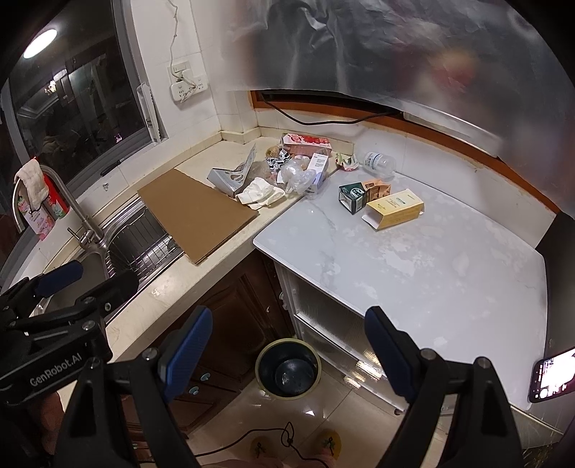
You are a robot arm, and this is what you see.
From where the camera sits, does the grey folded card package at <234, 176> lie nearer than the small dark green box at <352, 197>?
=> no
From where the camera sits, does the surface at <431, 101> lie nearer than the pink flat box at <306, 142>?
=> yes
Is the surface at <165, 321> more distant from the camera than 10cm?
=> yes
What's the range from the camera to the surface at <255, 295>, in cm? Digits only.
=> 56.1
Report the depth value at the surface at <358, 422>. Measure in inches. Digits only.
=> 27.3
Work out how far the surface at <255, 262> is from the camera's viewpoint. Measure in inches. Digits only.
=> 19.6
